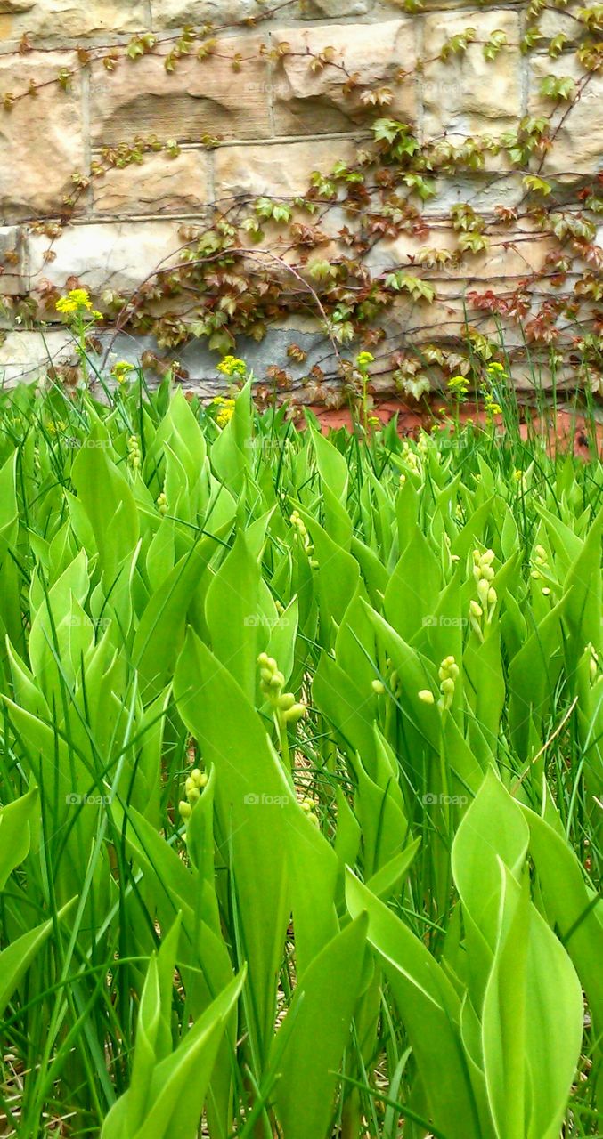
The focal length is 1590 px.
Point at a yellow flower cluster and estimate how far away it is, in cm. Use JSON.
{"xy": [484, 590], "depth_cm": 104.4}
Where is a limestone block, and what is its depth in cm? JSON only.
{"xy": [467, 265], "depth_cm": 267.0}
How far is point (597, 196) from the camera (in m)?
2.603
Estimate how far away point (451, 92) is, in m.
2.617
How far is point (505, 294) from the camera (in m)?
2.648
